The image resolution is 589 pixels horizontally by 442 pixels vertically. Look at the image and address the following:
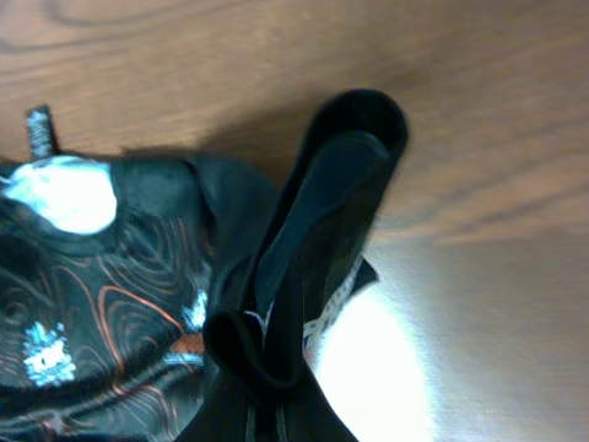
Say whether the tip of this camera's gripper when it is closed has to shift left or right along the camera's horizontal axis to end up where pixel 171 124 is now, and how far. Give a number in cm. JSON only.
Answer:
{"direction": "left", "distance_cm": 9.5}

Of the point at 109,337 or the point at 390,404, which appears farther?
the point at 109,337

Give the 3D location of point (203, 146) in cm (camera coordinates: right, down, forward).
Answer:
(-7.5, -6.0, 31.8)

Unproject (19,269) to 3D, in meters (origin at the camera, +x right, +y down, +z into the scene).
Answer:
(-0.285, 0.050, 0.388)

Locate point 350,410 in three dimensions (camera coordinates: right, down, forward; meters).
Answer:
(0.044, 0.151, 0.322)

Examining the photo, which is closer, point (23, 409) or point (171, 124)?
point (171, 124)

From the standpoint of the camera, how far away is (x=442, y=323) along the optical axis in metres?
0.293

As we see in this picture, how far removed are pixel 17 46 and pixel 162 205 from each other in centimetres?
21.4

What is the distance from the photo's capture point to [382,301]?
30.1 cm

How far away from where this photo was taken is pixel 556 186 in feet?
0.861

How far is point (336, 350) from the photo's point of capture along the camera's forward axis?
1.038 feet

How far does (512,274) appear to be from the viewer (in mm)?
277

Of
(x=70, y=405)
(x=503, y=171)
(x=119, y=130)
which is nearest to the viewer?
(x=503, y=171)

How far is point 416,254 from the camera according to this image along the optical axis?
0.290 metres

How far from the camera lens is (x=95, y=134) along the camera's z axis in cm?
34.3

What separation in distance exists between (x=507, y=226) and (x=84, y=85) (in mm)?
356

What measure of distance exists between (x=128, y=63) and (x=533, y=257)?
0.339m

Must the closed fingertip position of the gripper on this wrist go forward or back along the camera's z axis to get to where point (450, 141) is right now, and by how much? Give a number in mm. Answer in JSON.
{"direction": "forward", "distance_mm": 179}

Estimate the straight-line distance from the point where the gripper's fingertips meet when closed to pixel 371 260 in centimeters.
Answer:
21.4

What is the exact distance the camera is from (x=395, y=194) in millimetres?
287

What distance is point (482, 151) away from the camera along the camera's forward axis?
0.885 feet

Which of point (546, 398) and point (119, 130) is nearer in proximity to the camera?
point (546, 398)

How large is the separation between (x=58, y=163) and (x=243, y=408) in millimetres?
371

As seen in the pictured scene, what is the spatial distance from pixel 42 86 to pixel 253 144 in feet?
0.711

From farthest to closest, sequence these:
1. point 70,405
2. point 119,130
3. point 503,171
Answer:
point 70,405 → point 119,130 → point 503,171

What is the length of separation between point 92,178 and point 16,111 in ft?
0.368

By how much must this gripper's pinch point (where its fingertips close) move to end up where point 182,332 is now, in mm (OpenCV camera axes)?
(-92, 64, 250)
